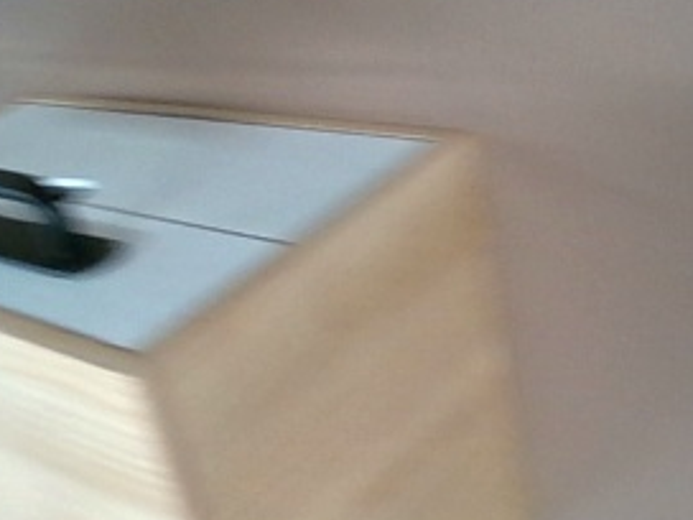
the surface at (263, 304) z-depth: 36.3 cm.
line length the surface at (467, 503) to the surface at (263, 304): 19.7 cm.
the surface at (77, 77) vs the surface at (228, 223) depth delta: 20.7 cm.
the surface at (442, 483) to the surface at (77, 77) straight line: 33.5 cm.
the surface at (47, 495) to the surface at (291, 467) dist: 11.1 cm.
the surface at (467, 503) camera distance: 50.0 cm.
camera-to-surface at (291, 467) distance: 39.2 cm.
